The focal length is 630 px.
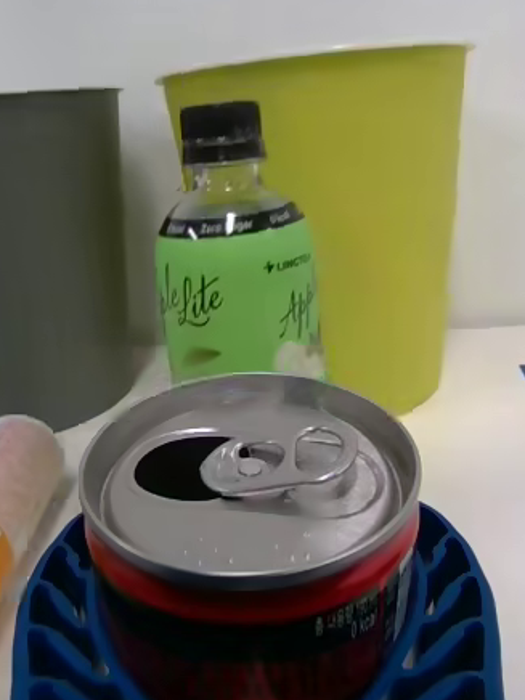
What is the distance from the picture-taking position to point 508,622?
26.2 cm

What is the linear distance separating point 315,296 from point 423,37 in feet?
1.083

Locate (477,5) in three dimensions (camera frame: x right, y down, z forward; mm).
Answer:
(162, -260, 452)

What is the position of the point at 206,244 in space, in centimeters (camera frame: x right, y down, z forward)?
(-2.0, -3.7, 21.8)

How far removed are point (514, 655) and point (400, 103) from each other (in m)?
0.262

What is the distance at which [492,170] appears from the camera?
50.3 centimetres

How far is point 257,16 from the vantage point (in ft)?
1.537

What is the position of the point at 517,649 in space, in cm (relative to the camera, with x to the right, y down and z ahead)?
(9.7, 11.4, 25.0)

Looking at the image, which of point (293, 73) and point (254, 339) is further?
point (293, 73)

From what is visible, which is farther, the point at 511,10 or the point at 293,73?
the point at 511,10

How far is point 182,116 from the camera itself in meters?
0.220

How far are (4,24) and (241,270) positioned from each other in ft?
1.359

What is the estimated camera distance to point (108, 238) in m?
0.435

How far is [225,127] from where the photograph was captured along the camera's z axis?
0.215m

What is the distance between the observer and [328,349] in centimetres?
39.1

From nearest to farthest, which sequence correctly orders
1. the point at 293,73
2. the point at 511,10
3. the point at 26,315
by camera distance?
the point at 293,73 < the point at 26,315 < the point at 511,10

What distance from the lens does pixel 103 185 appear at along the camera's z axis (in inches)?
16.38

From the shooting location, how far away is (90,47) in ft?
1.605

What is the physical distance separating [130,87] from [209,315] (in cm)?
35.4

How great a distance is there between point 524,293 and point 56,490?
40.8 centimetres

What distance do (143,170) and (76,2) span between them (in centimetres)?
14.2

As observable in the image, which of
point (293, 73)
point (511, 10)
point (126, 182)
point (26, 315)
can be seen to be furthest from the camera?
point (126, 182)

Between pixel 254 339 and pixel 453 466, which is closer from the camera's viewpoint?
pixel 254 339
